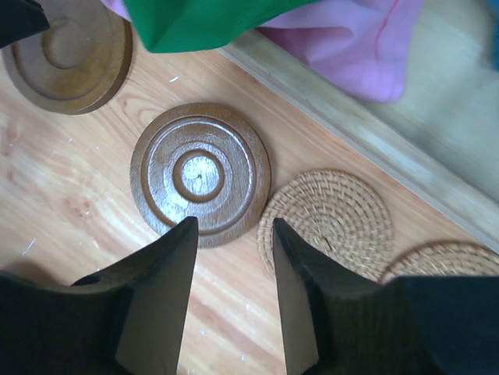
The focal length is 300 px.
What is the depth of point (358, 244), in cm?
22.0
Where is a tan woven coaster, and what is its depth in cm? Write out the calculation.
Location: (338, 214)
Opposite edges: (261, 219), (392, 227)
Size in pixels = sqrt((392 - 261)**2 + (227 - 219)**2) = 131 px
Real size ~ 9.5 cm
Depth = focal length * real size / size in pixels = 300 * 9.5 / 131 = 21.8 cm
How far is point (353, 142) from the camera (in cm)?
18.7
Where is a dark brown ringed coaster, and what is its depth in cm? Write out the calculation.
Location: (201, 164)
Opposite edges: (134, 151), (267, 194)
Size in pixels = sqrt((267 - 134)**2 + (194 - 151)**2) = 140 px
Real size ~ 10.9 cm
Depth = focal length * real size / size in pixels = 300 * 10.9 / 140 = 23.4 cm
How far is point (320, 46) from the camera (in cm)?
17.3
